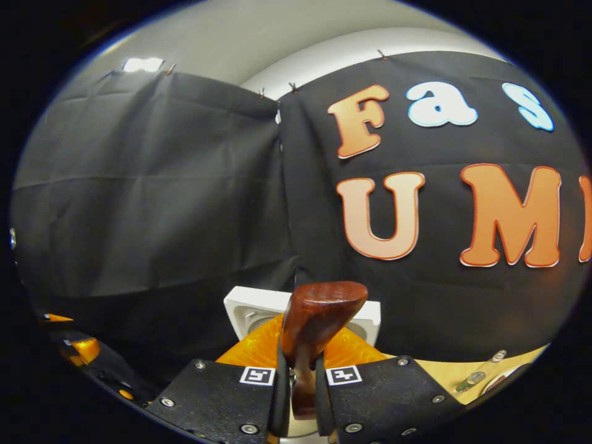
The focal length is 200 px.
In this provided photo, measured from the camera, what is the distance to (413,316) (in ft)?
1.681

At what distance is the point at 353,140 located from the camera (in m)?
0.675

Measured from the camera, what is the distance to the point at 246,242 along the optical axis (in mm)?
798

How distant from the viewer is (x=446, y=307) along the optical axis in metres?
0.423

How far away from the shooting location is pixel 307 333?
0.070 metres

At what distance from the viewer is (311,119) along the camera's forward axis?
33.22 inches

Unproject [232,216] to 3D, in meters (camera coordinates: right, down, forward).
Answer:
(-0.251, -0.027, 0.751)

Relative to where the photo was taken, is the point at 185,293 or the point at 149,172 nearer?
the point at 149,172

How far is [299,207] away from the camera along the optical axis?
3.083 ft

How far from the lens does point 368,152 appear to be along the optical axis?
2.077 ft

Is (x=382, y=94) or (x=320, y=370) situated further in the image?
(x=382, y=94)

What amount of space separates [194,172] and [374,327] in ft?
2.396

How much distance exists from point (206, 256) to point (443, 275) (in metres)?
0.795

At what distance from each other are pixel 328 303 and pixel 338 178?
73.6cm

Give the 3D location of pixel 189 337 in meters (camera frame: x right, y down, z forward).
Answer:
(-0.387, 0.464, 0.518)

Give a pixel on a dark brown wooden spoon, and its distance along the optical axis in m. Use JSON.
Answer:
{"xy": [314, 320], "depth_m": 0.067}

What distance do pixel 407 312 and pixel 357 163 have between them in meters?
0.628

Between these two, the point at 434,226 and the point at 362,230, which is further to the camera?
the point at 362,230
